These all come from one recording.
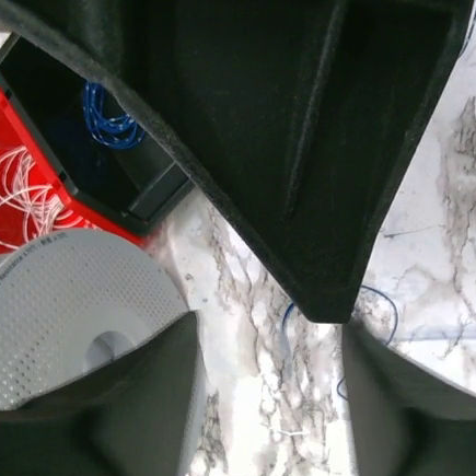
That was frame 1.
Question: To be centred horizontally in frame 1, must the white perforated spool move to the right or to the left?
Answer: right

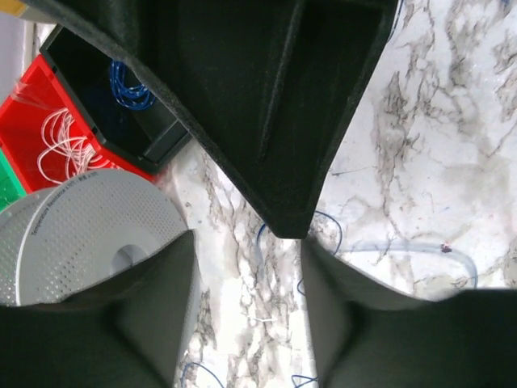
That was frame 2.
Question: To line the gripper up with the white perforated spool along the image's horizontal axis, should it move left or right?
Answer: left

